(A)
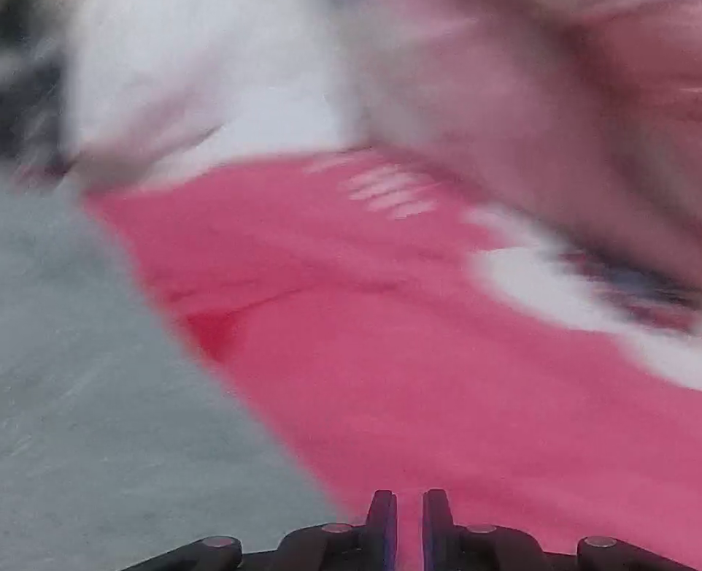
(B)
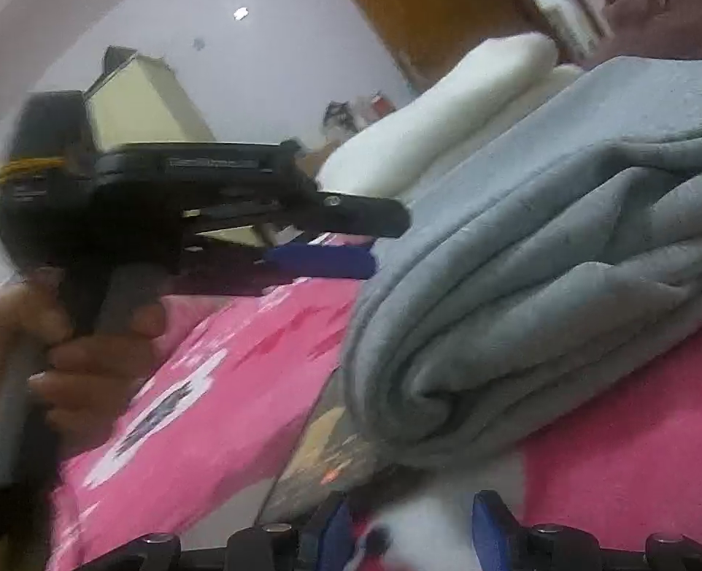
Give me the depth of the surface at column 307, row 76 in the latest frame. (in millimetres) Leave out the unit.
2577

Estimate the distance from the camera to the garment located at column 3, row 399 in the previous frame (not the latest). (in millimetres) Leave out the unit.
260

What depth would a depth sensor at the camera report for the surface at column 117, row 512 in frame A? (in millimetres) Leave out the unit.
221

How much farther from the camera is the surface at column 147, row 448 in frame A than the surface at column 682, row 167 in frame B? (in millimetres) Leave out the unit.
107

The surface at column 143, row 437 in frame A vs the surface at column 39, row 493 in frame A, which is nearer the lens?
surface at column 39, row 493 in frame A

